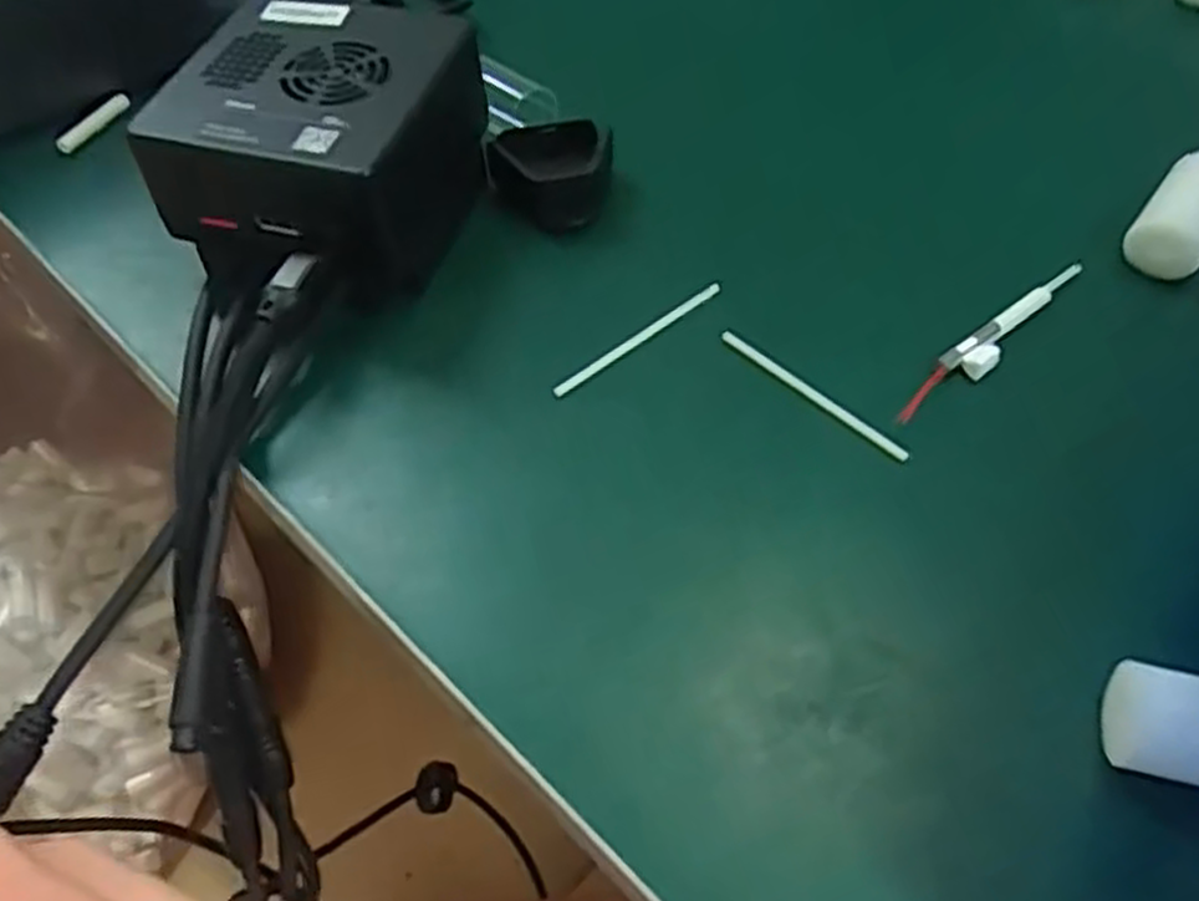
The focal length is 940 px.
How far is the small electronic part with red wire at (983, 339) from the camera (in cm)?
26.0
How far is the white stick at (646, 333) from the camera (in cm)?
26.5
